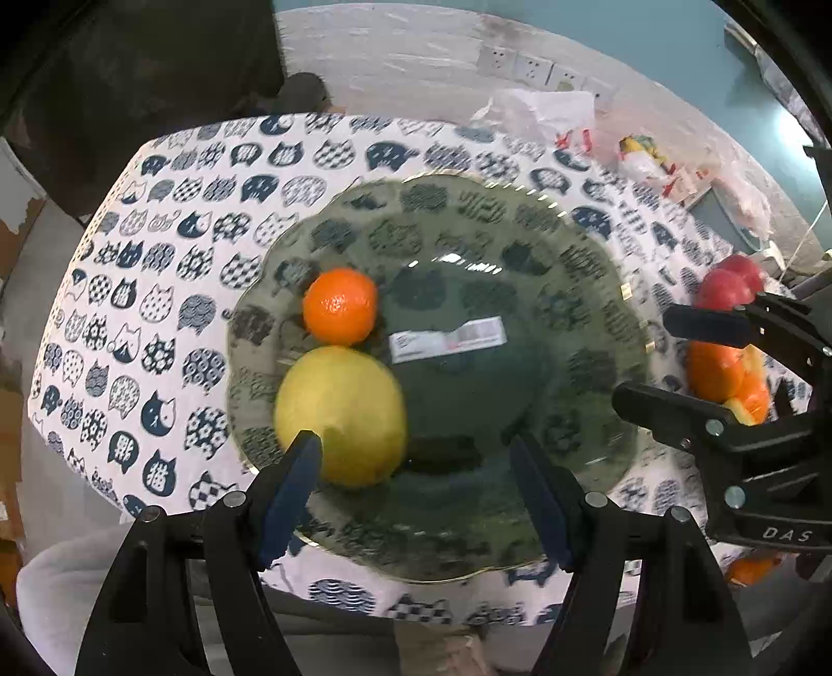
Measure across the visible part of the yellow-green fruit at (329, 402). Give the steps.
Physical size ≈ 7.2 cm
Opposite edges: (289, 370), (401, 460)
Apparent size = √((401 - 289)² + (460 - 370)²) = 144 px
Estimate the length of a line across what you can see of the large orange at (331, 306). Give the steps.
Physical size ≈ 4.6 cm
Opposite edges: (302, 305), (376, 308)
Apparent size = √((376 - 302)² + (308 - 305)²) = 74 px
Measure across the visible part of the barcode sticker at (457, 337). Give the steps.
Physical size ≈ 7.9 cm
Opposite edges: (390, 349), (504, 330)
Apparent size = √((504 - 390)² + (349 - 330)²) = 116 px
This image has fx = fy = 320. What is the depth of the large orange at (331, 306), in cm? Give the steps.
Distance from the camera = focal length · physical size / apparent size = 320 · 4.6 / 74 = 19.9 cm
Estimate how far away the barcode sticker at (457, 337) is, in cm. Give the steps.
Distance from the camera = focal length · physical size / apparent size = 320 · 7.9 / 116 = 21.8 cm
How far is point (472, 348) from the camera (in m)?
0.21
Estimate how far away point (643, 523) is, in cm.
6.1
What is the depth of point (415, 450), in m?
0.19
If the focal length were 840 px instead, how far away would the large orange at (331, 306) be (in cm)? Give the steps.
Distance from the camera = focal length · physical size / apparent size = 840 · 4.6 / 74 = 52.2 cm
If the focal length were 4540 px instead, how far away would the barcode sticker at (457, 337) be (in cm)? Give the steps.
Distance from the camera = focal length · physical size / apparent size = 4540 · 7.9 / 116 = 309.2 cm
